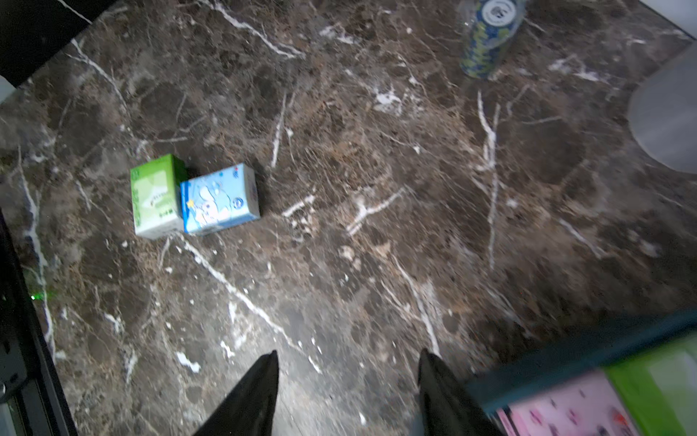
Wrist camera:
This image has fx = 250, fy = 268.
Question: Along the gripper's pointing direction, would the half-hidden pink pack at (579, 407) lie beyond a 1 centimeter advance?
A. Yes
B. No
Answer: A

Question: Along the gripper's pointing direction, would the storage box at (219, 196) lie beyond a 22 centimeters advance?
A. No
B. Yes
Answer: A

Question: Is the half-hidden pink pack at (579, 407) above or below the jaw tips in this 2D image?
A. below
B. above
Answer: A

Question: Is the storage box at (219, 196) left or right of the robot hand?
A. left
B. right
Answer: A

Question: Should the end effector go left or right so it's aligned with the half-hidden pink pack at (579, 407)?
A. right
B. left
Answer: A

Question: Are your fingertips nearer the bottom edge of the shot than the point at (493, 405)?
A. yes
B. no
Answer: B

